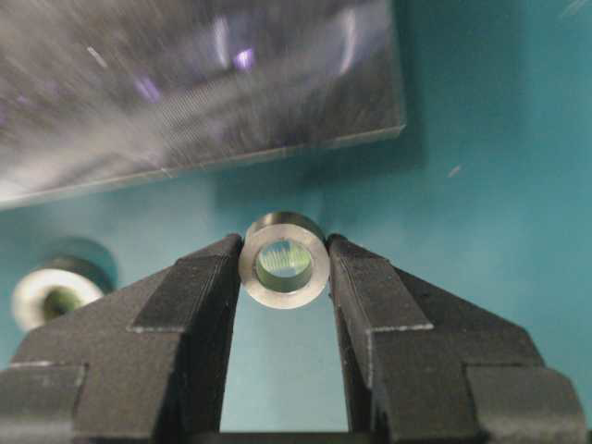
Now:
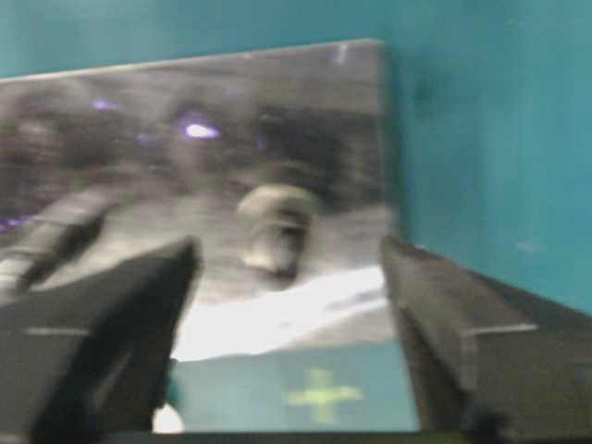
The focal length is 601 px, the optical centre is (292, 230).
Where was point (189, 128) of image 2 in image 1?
out of view
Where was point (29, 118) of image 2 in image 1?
out of view
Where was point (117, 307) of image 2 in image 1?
on the gripper
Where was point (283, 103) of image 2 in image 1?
out of view
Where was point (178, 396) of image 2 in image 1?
[116, 275]
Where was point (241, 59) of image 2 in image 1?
out of view
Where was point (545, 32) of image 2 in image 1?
out of view
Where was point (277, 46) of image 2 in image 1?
out of view
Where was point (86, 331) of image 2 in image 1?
on the gripper
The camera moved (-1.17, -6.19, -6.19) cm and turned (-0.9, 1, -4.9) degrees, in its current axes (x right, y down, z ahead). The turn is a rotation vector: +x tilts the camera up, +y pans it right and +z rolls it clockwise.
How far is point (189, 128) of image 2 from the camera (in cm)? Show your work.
In image 1: out of view, so can't triangulate
Depth: about 18.8 cm
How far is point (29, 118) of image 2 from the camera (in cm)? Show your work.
In image 1: out of view, so can't triangulate
Depth: about 18.6 cm
